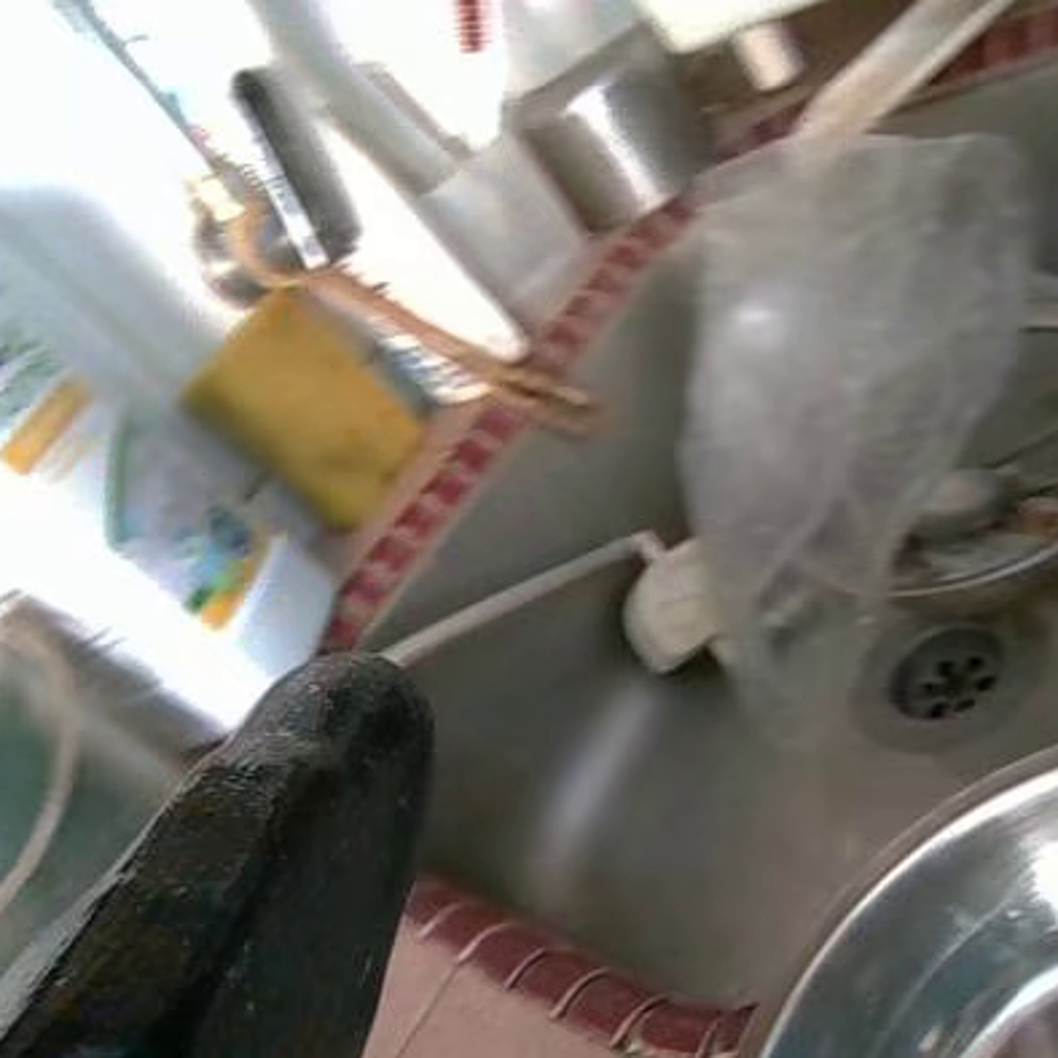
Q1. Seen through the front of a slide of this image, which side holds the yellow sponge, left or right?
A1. left

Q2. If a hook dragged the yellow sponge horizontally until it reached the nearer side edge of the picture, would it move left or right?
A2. left

